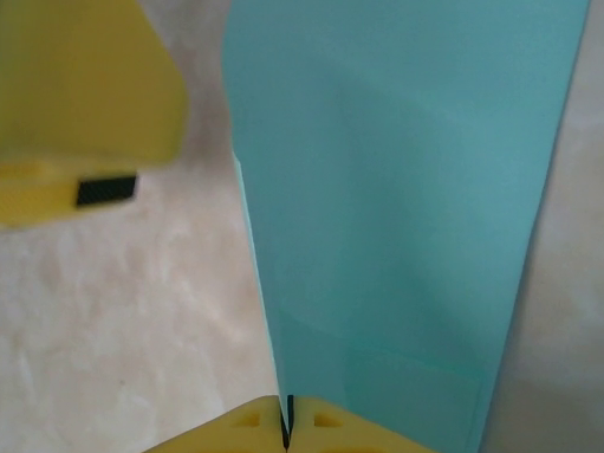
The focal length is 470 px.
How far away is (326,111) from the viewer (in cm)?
13.7

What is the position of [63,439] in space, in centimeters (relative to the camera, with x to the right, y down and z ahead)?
(-9.6, 8.5, 17.8)

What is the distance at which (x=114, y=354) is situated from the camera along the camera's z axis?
17.2 cm

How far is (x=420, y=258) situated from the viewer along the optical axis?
0.374 feet

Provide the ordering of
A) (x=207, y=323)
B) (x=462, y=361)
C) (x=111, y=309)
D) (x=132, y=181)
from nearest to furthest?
(x=462, y=361) → (x=132, y=181) → (x=207, y=323) → (x=111, y=309)

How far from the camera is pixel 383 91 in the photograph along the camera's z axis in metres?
0.128

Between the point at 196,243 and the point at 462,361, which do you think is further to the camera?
the point at 196,243

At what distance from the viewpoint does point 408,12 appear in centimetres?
13.1

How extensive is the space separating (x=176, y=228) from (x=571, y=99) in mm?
126

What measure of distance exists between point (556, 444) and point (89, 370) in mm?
162

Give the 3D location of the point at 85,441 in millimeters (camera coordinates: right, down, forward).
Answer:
(-83, 82, 170)

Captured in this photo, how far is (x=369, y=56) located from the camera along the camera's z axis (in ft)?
0.436

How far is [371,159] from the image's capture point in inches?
4.97

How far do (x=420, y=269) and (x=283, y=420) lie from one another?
0.053 metres

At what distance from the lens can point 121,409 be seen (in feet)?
0.534

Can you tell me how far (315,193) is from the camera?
13.5cm

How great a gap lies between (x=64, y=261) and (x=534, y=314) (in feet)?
0.635

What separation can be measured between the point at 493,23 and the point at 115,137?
0.321 feet

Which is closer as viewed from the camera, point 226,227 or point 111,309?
point 226,227

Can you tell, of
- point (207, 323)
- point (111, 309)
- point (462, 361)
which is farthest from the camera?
point (111, 309)

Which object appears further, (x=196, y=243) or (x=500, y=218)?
(x=196, y=243)

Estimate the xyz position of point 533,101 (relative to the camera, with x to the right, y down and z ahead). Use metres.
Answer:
(0.052, -0.028, 0.108)

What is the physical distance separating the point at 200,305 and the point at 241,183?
0.042 m
